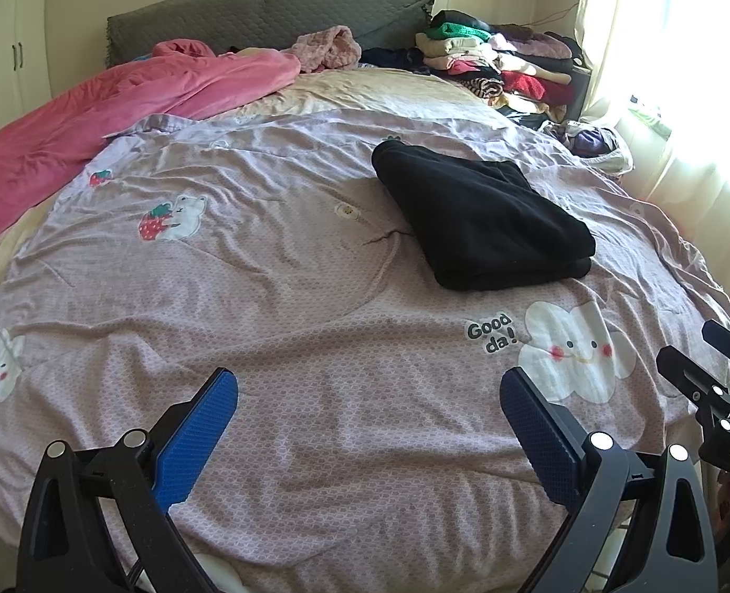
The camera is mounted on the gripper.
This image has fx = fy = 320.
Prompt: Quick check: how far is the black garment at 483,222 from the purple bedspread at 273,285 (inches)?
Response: 7.6

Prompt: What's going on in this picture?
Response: A gripper with blue-padded fingers reaches over a bed where a folded black item lies on a patterned cover, with a pink blanket and stacks of folded clothes behind it.

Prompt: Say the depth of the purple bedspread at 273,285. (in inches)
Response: 10.7

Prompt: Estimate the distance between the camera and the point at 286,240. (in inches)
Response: 12.5

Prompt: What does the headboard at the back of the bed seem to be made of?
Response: It looks like padded, quilted grey upholstery.

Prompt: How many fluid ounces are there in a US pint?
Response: There are 16 US fluid ounces in a US pint.

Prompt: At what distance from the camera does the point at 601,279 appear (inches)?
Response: 11.8

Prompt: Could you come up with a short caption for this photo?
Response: Robot gripper ready for laundry folding

